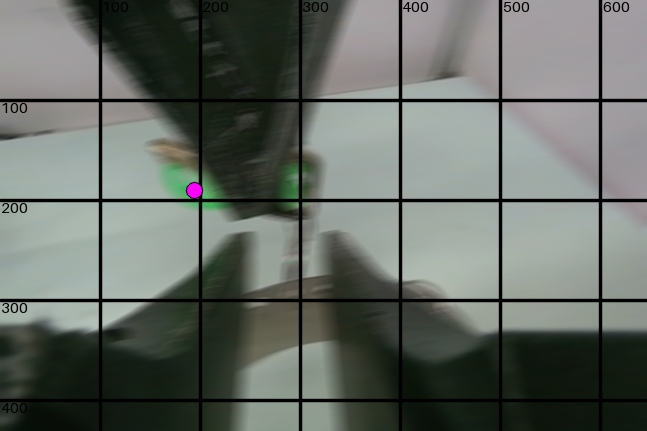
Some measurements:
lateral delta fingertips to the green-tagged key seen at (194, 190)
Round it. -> Seen from the wrist camera, the green-tagged key seen at (194, 190) is offset from the fingertips by 3 cm to the left.
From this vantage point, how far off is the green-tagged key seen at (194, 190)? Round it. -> In camera coordinates, the green-tagged key seen at (194, 190) has a depth of 15 cm.
